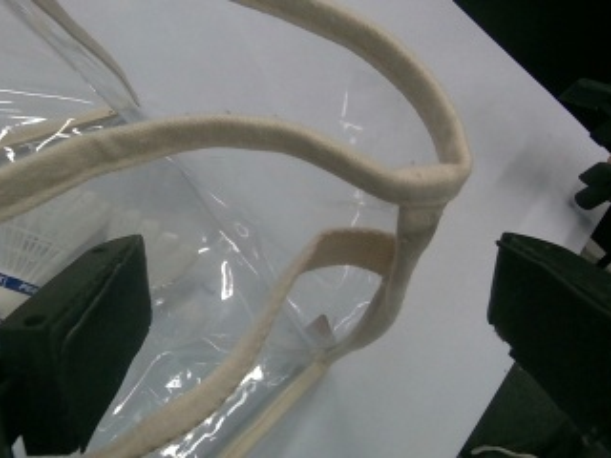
The distance between the lens and pixel (199, 56) is 0.36 metres.
Pixel (287, 399) appears at a camera distance of 0.26 metres.
Seen from the camera, pixel (379, 321) lies at a depth of 0.17 metres.
The camera sees pixel (56, 428) at a depth of 0.06 metres.
Of pixel (484, 216) and pixel (270, 205), nearest the camera position is pixel (270, 205).
Pixel (409, 306) lies at roughly 0.34 metres from the camera.
The distance of pixel (379, 321) from pixel (270, 205) is about 0.18 metres.
Pixel (287, 399) lies at a distance from pixel (56, 428) of about 0.21 metres.
